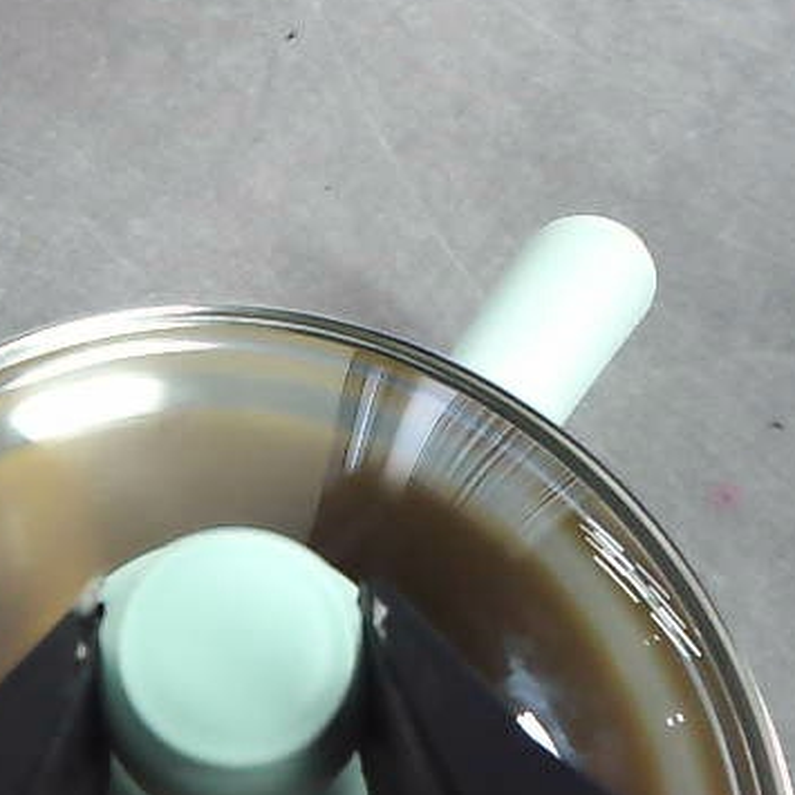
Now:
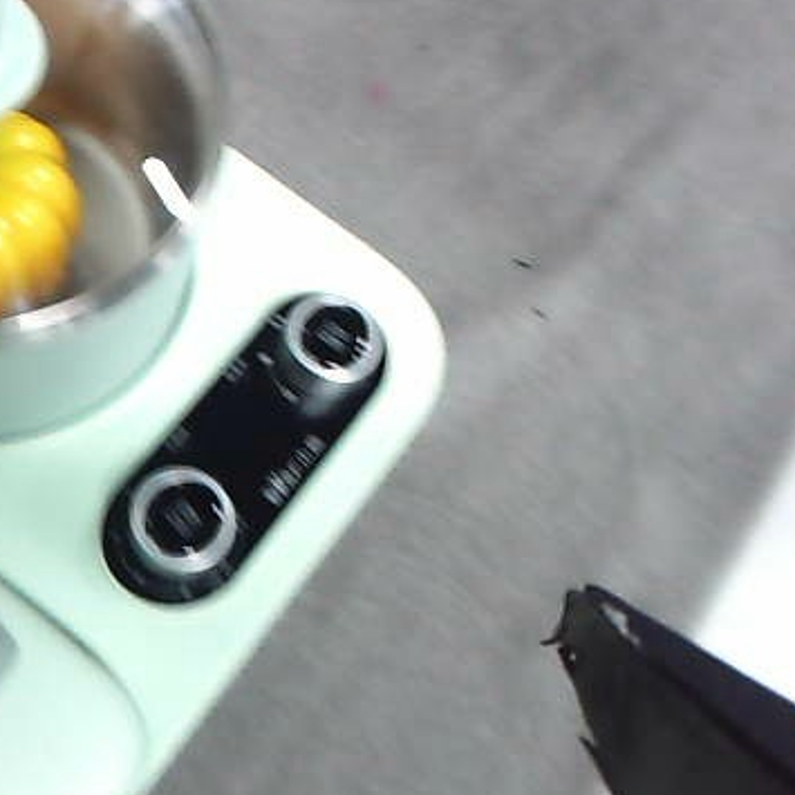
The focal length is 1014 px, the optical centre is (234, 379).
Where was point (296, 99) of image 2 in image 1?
hidden
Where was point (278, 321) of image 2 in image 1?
out of view
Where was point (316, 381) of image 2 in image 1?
out of view
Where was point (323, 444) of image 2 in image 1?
out of view
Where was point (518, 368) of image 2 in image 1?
out of view
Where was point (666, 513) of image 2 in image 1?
out of view
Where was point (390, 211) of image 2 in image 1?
[792, 695]
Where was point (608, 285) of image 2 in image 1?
out of view
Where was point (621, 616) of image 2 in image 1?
on the gripper
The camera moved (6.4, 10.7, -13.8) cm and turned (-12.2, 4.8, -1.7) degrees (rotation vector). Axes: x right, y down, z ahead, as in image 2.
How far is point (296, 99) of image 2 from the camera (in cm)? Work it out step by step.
Same point in image 1: hidden, so can't triangulate
Depth by eye ≈ 47.8 cm
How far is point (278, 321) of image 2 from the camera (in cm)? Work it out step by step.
Same point in image 1: out of view, so can't triangulate
Depth by eye ≈ 36.9 cm
